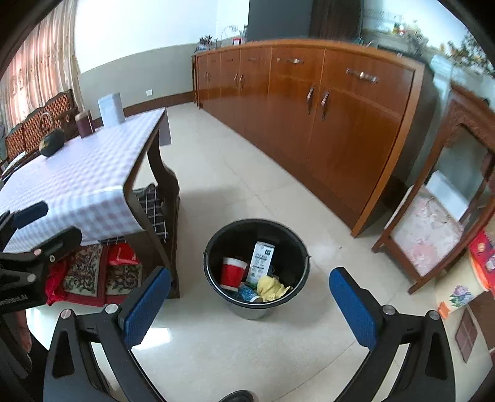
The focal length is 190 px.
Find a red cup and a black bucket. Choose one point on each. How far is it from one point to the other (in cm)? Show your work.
Red cup: pixel (233, 272), depth ≈ 47.1 cm
Black bucket: pixel (217, 244), depth ≈ 45.9 cm
Gap in the image plane ≈ 8.4 cm
Depth gap = 47.1 - 45.9 = 1.2 cm
Straight-line distance = √(gap in the image plane² + depth gap²) = √(8.4² + 1.2²) = 8.5 cm
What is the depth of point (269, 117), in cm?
101.7
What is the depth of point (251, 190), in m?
0.96
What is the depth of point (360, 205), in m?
0.69
